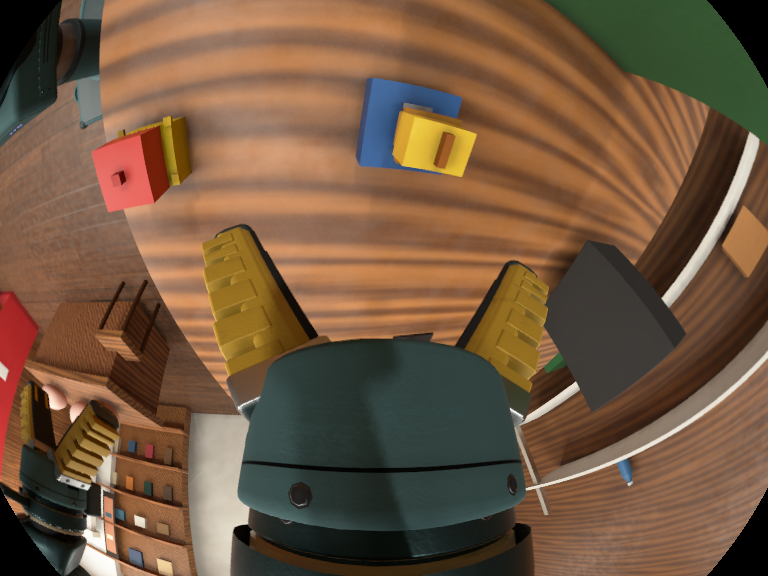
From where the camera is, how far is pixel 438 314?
0.454 metres

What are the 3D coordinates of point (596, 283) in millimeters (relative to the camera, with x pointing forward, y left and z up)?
(310, -329, 7)

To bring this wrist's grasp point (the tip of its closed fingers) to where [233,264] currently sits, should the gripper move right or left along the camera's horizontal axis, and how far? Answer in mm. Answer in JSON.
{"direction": "left", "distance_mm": 49}

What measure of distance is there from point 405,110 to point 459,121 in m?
0.040

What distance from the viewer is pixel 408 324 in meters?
0.456

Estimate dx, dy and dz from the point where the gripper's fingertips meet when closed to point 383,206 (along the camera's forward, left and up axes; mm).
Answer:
(163, -1, 81)

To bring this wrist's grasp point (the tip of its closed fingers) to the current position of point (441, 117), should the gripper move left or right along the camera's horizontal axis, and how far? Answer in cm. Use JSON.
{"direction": "right", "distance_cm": 4.2}

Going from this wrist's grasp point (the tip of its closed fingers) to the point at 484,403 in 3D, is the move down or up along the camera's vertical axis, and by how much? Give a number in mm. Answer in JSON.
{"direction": "down", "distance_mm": 31}

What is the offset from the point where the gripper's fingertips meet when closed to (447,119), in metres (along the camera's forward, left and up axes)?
(0.037, -0.046, 0.110)

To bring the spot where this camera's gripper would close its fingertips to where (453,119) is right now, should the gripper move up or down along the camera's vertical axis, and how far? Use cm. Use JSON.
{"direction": "up", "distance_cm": 11.1}

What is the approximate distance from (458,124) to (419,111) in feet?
0.104

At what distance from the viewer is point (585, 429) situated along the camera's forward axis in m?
0.919

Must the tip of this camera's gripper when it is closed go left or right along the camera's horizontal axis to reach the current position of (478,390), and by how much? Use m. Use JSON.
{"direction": "right", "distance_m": 0.019}

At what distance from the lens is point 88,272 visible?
0.987 m

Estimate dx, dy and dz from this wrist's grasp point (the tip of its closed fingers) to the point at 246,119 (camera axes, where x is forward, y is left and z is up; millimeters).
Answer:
(61, 123, 143)

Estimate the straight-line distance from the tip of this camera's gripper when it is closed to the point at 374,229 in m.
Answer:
0.192

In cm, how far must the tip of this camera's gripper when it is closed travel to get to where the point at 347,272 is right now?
22.7

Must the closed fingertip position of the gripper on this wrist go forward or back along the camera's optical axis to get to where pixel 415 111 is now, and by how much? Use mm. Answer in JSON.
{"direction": "forward", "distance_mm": 30}

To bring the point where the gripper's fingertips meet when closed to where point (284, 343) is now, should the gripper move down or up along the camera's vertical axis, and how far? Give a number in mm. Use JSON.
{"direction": "down", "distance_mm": 24}
